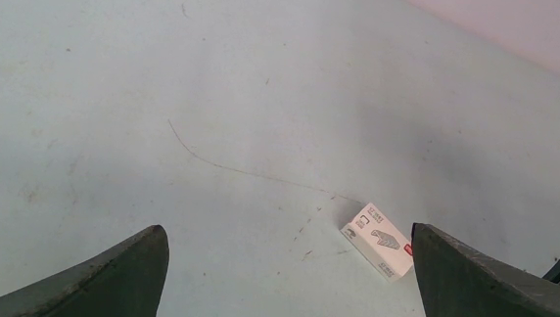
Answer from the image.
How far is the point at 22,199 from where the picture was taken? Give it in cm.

24.4

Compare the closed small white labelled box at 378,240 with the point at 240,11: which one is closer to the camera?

closed small white labelled box at 378,240

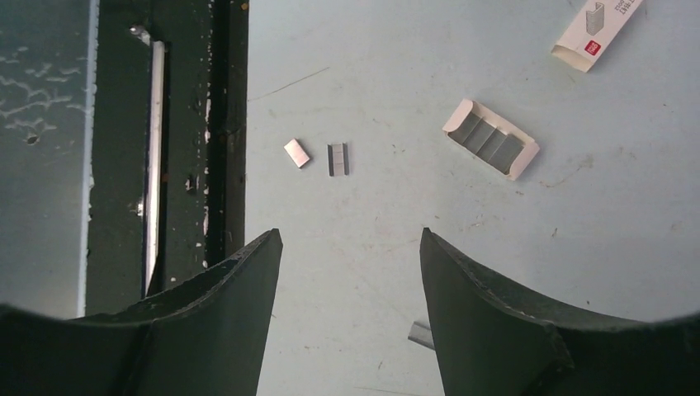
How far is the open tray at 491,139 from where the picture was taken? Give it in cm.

26.8

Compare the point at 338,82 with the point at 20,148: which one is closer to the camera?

point at 338,82

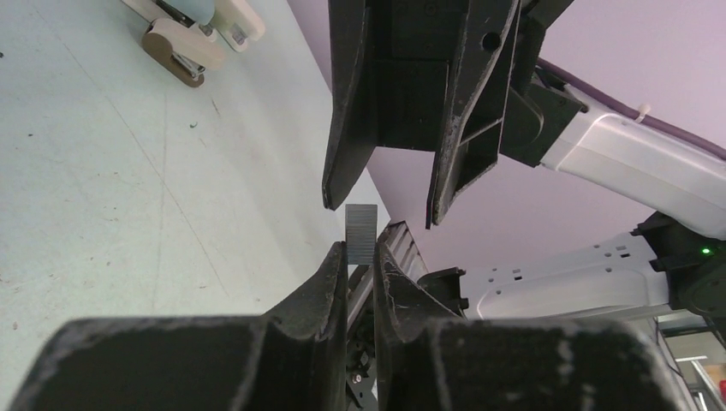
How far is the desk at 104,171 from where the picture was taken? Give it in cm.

27.1

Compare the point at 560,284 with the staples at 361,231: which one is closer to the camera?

staples at 361,231

